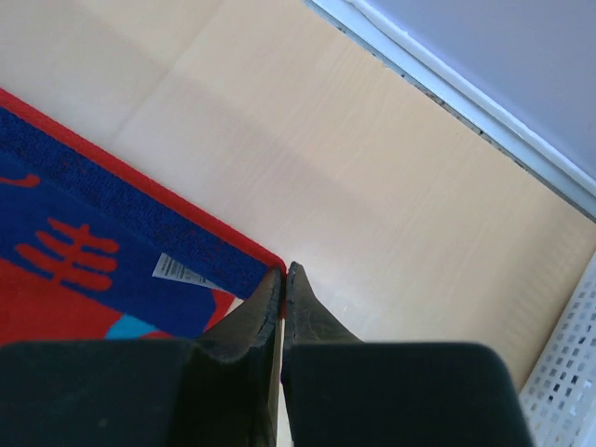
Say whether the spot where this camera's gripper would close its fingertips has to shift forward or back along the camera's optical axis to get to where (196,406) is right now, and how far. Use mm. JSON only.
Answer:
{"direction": "back", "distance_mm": 113}

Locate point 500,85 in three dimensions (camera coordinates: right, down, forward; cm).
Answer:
(18.0, -12.6, 32.6)

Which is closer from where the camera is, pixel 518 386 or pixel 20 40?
pixel 20 40

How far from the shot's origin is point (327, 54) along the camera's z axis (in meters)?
0.321

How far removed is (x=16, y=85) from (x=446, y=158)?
14.06 inches

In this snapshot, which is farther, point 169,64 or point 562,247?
point 562,247

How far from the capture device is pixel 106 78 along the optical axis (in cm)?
29.0

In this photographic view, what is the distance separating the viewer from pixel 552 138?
0.340m

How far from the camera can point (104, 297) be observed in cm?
27.9

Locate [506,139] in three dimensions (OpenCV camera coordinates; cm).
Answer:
(19.4, -8.2, 34.3)

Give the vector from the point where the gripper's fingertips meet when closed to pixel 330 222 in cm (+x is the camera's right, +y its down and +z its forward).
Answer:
(3.1, -2.3, 16.1)

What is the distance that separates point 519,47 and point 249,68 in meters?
0.215

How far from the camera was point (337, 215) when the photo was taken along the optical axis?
12.28 inches

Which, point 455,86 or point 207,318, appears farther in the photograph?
point 455,86

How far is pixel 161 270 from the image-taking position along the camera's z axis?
0.283 meters

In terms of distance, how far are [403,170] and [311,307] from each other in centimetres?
25.3

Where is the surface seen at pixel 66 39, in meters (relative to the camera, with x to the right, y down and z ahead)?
(-0.185, -0.148, 0.288)

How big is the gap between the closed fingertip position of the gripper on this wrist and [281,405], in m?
0.095

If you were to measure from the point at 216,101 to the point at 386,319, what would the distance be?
9.12 inches

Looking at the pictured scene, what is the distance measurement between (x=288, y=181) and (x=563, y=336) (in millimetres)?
269

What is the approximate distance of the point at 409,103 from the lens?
32.9 centimetres

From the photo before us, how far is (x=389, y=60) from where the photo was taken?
330 millimetres

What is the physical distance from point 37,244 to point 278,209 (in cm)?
18.4

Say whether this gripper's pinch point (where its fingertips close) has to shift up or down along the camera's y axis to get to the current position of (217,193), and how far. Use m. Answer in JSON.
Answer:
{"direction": "up", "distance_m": 0.046}

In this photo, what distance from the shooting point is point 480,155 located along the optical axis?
336 millimetres
